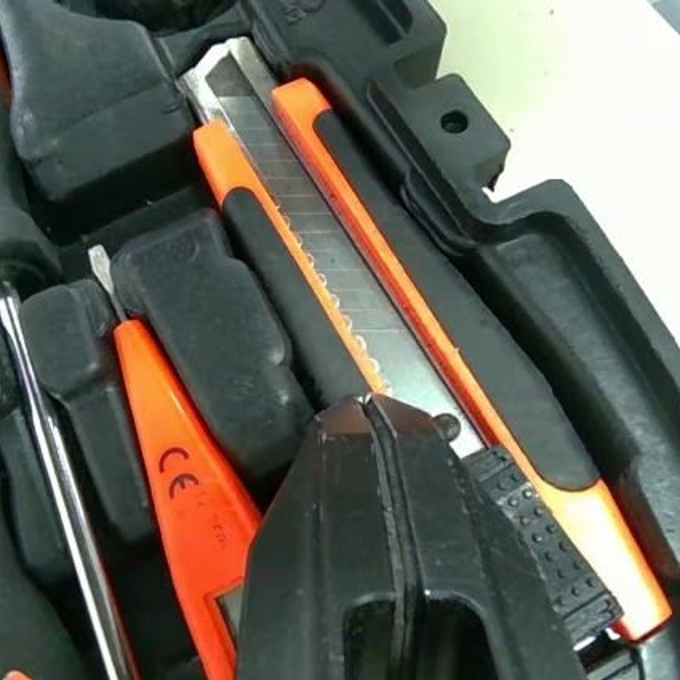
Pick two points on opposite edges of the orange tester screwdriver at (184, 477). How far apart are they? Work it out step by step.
True span: about 1.4 cm
Opposite edges: (151, 486), (230, 465)
Span in the image = sqrt((230 - 151)^2 + (486 - 465)^2) = 82 px
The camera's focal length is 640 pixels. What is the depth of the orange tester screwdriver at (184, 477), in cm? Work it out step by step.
Distance from the camera = focal length * true span / span in the image = 640 * 1.4 / 82 = 10.9 cm
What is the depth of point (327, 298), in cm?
11.3
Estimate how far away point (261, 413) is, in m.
0.11
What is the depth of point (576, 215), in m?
0.10
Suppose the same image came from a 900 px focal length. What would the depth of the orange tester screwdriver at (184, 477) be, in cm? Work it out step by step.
Distance from the camera = focal length * true span / span in the image = 900 * 1.4 / 82 = 15.4 cm
